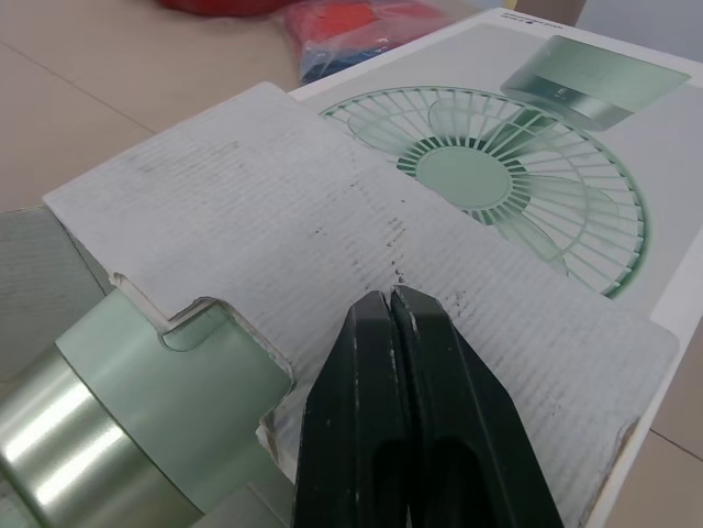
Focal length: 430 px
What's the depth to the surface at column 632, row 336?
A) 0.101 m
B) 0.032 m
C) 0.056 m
A
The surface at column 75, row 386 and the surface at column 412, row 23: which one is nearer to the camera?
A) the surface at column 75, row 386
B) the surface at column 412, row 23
A
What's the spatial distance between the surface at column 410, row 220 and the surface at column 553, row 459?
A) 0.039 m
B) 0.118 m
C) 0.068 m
C
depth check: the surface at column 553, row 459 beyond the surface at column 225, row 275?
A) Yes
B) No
B
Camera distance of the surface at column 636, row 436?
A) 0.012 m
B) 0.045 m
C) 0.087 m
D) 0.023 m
C
